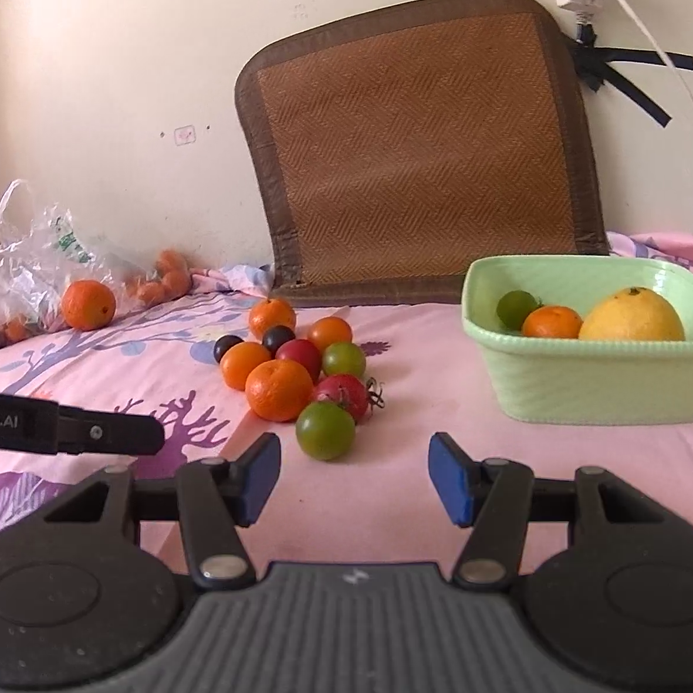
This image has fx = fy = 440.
Relative position in the image: is the light green basket seen at (543, 378) right or left of the green tomato seen at (325, 429)?
right
Is the green tomato seen at (325, 429) narrow enough for a 0.046 metres grip? (Y/N)
Y.
